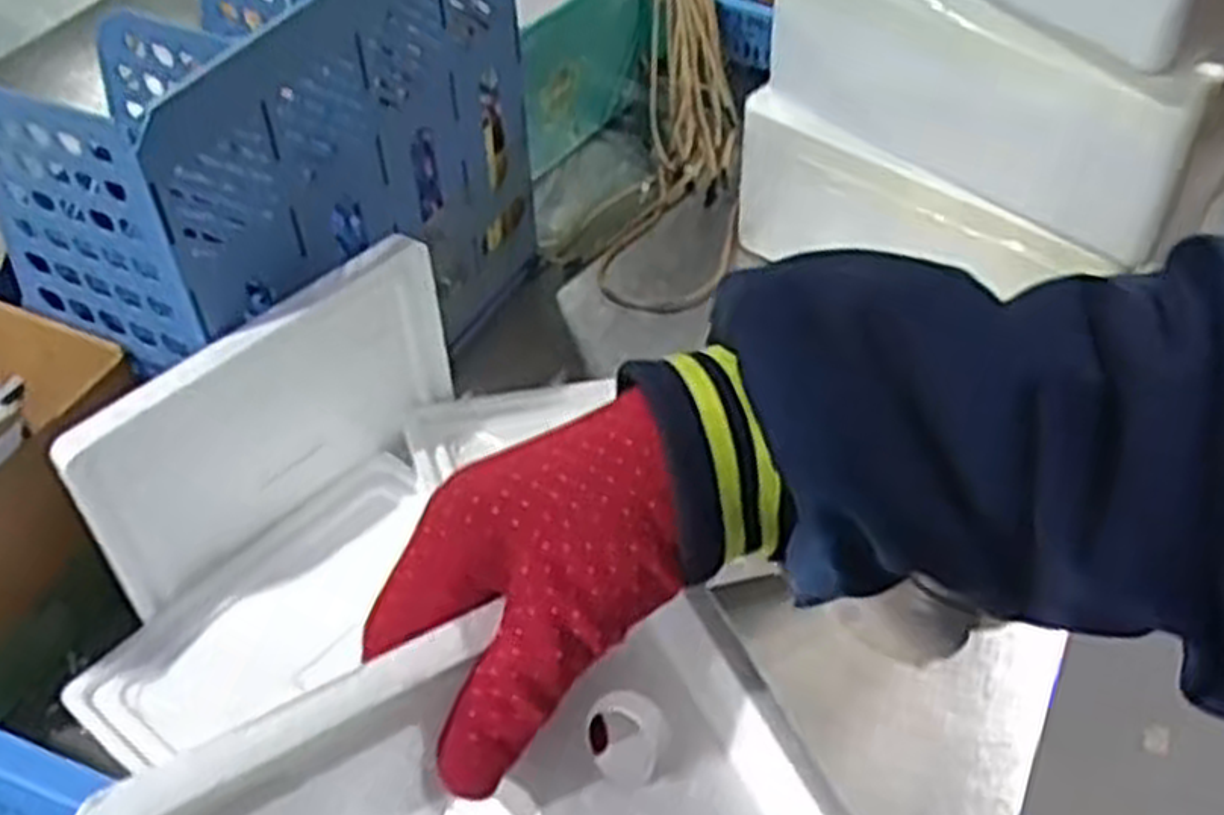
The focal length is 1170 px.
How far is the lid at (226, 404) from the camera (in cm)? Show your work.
Edges: (88, 529), (440, 312)
Real span ~ 23.6 cm
Span in pixels = sqrt((440 - 88)**2 + (529 - 312)**2) = 414 px
Depth = focal length * real span / span in pixels = 1170 * 23.6 / 414 = 66.7 cm
